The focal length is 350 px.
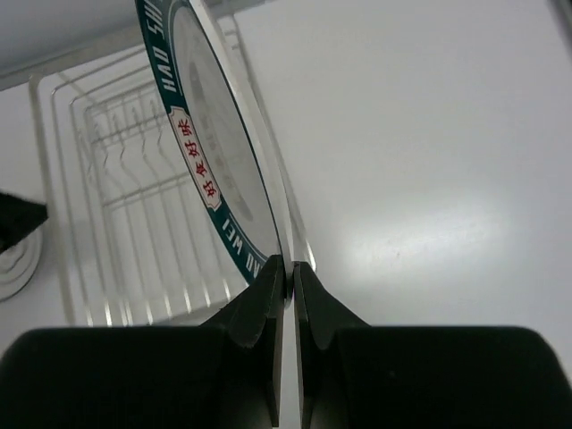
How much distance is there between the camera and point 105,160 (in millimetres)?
569

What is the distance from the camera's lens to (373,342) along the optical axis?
3.6 cm

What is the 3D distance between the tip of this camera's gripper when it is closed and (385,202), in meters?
0.36

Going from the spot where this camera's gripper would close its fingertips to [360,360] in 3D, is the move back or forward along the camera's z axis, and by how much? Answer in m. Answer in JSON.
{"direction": "back", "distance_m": 0.111}

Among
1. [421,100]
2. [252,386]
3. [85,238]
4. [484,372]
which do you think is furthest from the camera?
[85,238]

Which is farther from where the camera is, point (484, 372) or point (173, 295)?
point (173, 295)

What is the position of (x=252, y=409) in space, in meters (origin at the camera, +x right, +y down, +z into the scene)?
(-0.007, 0.036, 0.065)

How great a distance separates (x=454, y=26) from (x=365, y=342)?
60.4 cm

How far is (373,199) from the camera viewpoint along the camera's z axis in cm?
48.7

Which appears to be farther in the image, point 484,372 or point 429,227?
point 429,227

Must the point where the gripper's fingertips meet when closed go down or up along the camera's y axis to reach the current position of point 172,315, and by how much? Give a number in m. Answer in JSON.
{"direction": "down", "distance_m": 0.117}

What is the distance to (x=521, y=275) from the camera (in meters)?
0.44

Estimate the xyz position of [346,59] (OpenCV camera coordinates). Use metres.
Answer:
(0.081, -0.241, 0.530)

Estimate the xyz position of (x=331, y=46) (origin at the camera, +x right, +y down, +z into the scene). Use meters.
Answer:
(0.059, -0.266, 0.538)

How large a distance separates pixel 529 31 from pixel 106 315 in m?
0.74

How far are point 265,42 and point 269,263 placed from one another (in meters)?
0.52

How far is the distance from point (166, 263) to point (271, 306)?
1.511ft

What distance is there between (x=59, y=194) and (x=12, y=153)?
12.9cm

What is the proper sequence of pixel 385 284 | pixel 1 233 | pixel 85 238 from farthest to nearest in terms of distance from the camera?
pixel 85 238 > pixel 385 284 > pixel 1 233

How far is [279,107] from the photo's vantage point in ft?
1.75

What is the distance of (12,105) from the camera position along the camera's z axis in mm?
621

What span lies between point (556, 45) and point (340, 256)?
1.372ft

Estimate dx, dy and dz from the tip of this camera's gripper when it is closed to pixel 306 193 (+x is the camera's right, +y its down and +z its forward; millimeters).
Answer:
(22, -58, 355)

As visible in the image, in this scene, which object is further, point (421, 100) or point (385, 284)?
point (421, 100)

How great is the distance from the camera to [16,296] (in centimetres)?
55.2

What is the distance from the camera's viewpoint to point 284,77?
54.2 centimetres

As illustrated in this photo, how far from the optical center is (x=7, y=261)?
56.4cm
